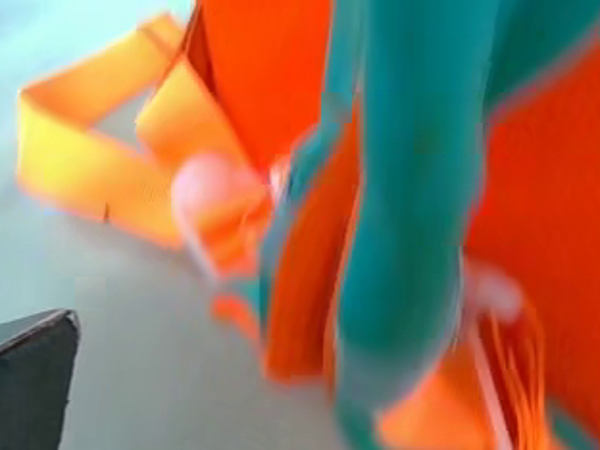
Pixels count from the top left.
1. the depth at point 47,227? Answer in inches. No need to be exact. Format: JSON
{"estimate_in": 10}
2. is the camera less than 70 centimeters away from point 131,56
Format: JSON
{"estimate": true}
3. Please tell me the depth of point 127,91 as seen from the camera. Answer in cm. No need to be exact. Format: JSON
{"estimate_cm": 29}
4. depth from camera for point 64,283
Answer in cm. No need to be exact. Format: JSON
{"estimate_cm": 23}
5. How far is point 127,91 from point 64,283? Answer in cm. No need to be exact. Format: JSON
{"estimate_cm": 9}
